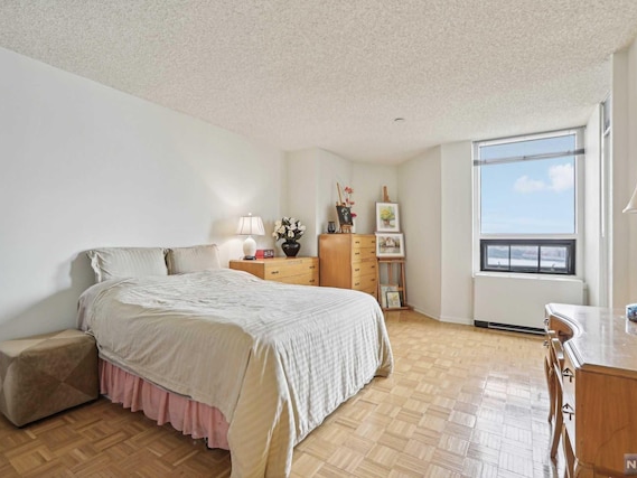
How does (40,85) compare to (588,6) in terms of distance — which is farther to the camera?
(40,85)

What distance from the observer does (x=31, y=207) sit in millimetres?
2395

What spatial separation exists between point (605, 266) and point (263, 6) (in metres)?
3.62

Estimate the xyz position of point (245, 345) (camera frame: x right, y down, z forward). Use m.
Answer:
(-0.36, 0.53, 1.57)

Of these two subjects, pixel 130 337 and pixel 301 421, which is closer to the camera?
pixel 301 421

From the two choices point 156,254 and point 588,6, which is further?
point 156,254

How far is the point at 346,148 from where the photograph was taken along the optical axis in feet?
15.4

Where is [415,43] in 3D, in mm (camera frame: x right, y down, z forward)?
(654, -1316, 2128)

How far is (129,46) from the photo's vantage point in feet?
7.31

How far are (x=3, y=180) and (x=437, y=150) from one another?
15.5ft

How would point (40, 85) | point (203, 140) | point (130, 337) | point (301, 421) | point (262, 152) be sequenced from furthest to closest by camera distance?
1. point (262, 152)
2. point (203, 140)
3. point (40, 85)
4. point (130, 337)
5. point (301, 421)

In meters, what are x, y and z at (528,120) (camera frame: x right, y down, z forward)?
(2.37, -1.34, 3.57)

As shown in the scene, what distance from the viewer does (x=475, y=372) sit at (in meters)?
2.79

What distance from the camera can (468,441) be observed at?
1.84 meters

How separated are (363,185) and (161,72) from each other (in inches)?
144

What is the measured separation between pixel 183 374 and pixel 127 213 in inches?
74.0

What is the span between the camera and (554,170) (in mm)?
3947

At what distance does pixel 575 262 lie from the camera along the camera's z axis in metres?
3.82

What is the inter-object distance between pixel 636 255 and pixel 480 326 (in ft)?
7.71

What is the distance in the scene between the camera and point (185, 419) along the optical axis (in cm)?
181

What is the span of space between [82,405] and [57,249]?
1208 millimetres

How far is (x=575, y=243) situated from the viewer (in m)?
3.82

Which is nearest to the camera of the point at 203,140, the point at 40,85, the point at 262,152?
the point at 40,85
